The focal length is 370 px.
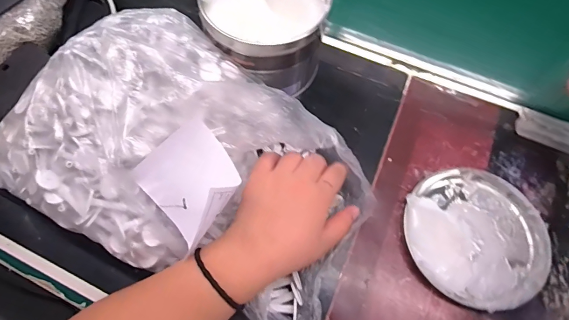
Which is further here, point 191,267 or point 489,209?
point 489,209

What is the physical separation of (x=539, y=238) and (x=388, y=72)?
0.739 feet

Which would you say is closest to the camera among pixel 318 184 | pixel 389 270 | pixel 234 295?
pixel 234 295

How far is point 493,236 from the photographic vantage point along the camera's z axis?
0.379 meters

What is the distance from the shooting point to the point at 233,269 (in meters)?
0.282

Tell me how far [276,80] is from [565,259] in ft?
1.085

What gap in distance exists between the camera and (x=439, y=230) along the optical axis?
0.354 m

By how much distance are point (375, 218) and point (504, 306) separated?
0.129 meters

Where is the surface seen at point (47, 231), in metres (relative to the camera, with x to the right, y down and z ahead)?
(-0.233, 0.070, 0.342)

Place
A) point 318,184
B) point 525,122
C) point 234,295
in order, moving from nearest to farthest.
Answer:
point 234,295, point 318,184, point 525,122

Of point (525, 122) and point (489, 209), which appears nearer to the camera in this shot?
point (489, 209)

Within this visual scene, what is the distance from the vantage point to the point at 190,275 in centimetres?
28.9

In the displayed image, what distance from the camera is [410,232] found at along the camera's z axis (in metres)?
0.361

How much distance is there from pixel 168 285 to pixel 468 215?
29.3 cm

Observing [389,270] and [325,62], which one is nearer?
[389,270]

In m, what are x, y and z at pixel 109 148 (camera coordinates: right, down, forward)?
(-0.136, -0.009, 0.275)

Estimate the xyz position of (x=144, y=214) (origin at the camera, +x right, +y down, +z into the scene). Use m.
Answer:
(-0.120, 0.047, 0.306)

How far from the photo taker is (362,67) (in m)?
0.447

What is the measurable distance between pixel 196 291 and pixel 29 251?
0.189 m

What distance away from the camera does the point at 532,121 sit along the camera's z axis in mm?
437

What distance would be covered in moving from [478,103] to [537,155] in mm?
79

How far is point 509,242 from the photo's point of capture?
377 millimetres

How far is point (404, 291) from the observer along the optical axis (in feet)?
1.159
